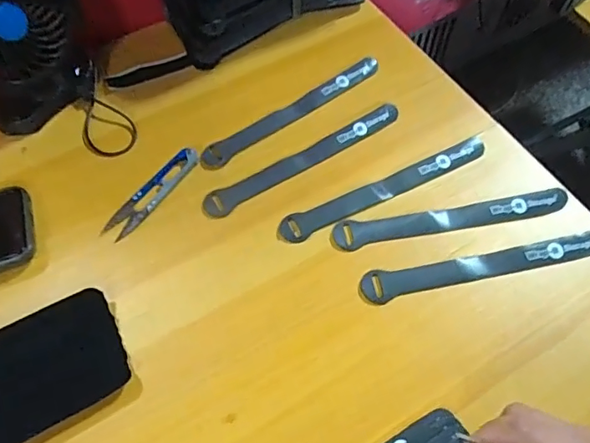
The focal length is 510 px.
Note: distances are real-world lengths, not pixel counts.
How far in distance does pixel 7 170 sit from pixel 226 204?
20.3 cm

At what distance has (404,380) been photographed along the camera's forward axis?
36.6cm

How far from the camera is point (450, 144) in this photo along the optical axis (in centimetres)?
45.7

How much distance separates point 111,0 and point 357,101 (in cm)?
27.5

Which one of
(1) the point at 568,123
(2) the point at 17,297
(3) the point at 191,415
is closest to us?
(3) the point at 191,415

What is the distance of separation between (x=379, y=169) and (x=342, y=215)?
56mm

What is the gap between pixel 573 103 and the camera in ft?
3.838

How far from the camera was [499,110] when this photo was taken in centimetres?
122.8

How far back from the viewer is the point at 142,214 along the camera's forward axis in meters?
0.429

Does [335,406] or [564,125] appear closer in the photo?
[335,406]

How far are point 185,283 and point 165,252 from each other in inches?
1.34

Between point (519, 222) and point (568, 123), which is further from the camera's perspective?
point (568, 123)

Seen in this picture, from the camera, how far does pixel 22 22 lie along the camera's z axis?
413 mm

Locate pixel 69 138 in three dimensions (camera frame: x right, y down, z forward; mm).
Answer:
(-208, -77, 470)

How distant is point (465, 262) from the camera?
39.7cm

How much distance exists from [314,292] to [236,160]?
143mm

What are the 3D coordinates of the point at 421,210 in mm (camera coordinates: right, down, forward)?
(106, -9, 424)

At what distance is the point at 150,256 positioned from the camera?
0.408 metres

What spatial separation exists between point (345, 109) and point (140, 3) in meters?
0.266

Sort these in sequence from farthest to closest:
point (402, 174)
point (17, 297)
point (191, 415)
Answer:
point (402, 174) > point (17, 297) > point (191, 415)

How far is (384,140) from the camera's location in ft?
1.513

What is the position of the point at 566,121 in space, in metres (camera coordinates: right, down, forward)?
(0.634, -0.233, 1.186)

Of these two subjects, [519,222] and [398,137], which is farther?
[398,137]
